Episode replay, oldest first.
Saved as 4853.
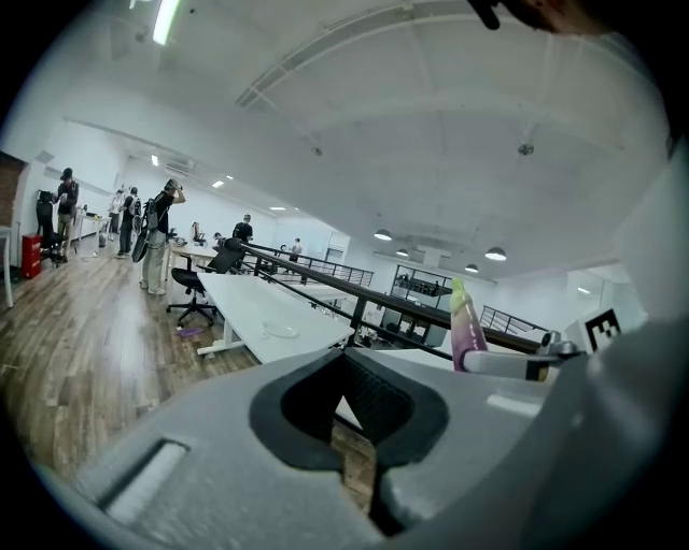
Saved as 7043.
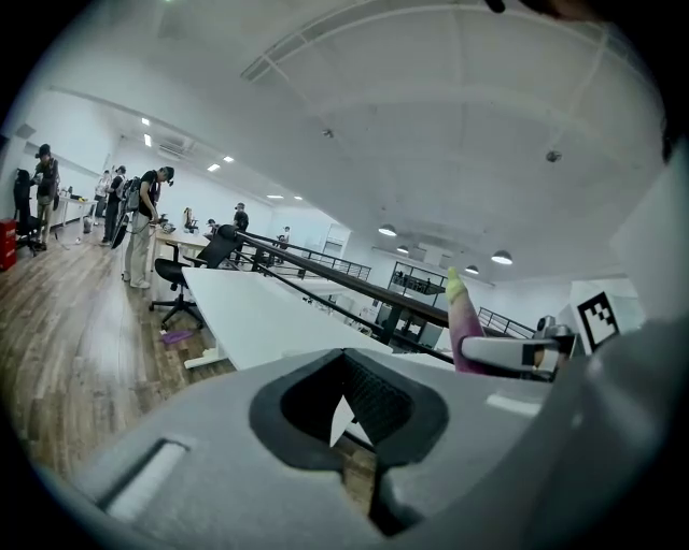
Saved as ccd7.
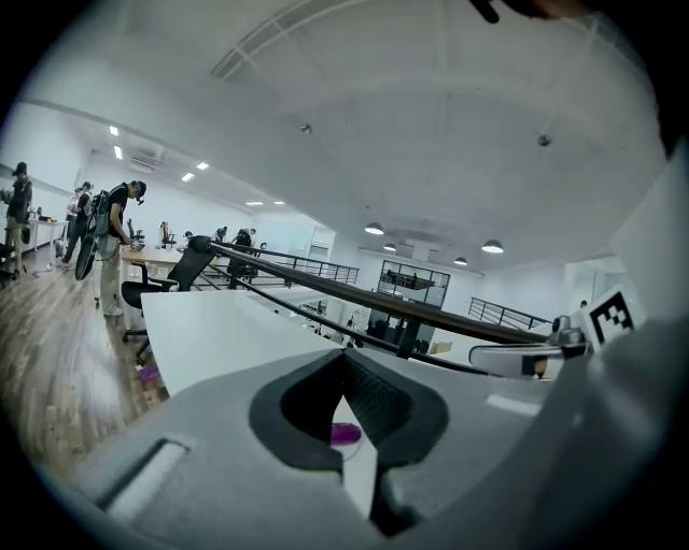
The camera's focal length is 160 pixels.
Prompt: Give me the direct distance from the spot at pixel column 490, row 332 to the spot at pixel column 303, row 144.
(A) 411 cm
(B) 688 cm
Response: A

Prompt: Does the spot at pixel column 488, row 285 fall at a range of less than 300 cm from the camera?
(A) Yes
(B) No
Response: B

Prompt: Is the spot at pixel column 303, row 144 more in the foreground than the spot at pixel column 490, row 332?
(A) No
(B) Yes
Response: A

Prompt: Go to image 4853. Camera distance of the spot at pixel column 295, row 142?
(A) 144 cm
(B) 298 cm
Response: B

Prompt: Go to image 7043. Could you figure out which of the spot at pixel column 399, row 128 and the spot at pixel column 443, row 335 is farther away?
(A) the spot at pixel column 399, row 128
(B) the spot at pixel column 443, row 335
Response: B

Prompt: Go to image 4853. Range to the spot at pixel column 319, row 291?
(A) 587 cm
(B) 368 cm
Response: A

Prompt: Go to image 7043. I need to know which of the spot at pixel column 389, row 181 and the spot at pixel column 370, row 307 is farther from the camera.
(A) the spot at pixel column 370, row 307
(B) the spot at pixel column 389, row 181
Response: A

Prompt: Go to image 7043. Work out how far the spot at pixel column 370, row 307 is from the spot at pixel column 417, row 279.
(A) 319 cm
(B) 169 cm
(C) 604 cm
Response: A

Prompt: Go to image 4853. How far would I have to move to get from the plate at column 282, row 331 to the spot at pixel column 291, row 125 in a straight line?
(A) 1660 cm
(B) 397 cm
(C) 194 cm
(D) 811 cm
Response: B

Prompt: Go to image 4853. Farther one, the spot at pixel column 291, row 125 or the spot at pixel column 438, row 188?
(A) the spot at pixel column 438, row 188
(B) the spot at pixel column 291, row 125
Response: A

